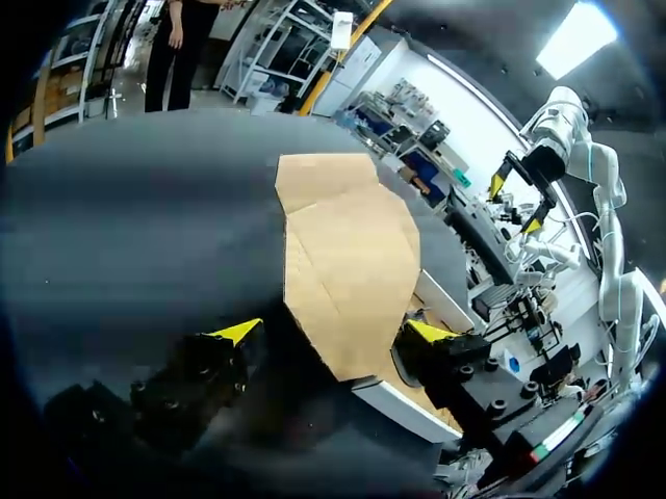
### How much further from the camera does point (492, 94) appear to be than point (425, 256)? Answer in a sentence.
Point (492, 94) sits deeper in the scene than point (425, 256), by 2.3 m.

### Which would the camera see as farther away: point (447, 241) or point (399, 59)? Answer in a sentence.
Between point (447, 241) and point (399, 59), the more distant from the lens is point (399, 59).

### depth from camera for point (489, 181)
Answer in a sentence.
Seen from the camera, point (489, 181) lies at a depth of 3.7 m.

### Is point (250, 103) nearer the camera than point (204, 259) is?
no

